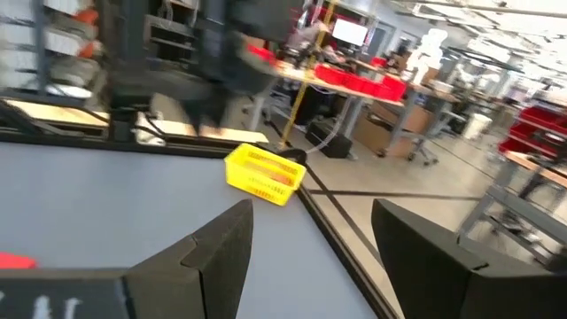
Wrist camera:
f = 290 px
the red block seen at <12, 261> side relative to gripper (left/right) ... left
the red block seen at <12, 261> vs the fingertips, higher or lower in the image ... lower
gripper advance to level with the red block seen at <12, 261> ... 15.2 centimetres
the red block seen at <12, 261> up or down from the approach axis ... down
